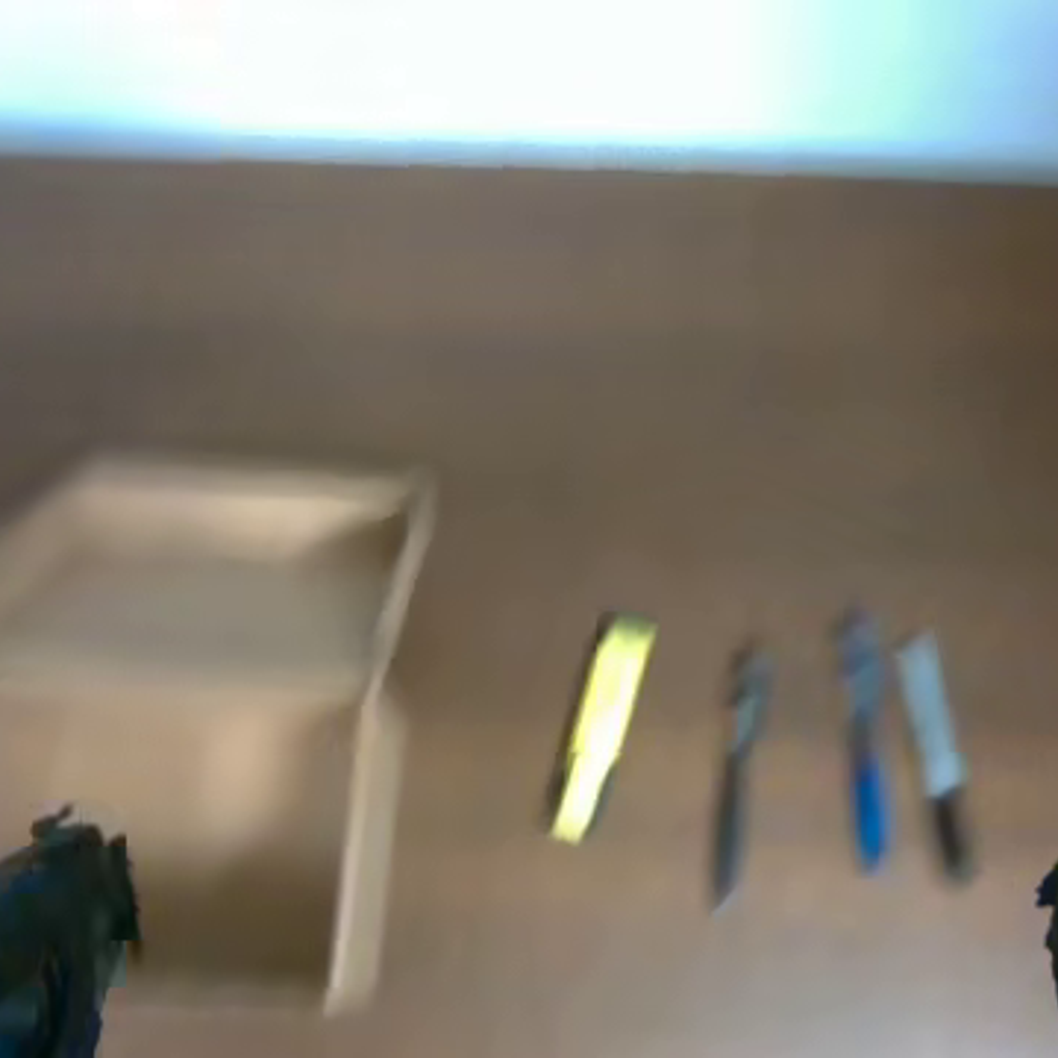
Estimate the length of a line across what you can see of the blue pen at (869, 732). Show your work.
Physical size ≈ 14.2 cm
Edge pixels: (859, 612), (880, 864)
Size in pixels = sqrt((880 - 859)^2 + (864 - 612)^2) = 253 px
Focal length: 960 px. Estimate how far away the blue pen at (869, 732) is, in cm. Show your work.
Distance from the camera = focal length * physical size / size in pixels = 960 * 14.2 / 253 = 53.9 cm
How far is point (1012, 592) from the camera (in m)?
0.579
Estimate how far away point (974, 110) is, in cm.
67.0
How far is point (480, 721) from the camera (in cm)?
53.0
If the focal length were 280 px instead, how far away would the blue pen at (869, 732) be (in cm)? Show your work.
Distance from the camera = focal length * physical size / size in pixels = 280 * 14.2 / 253 = 15.7 cm
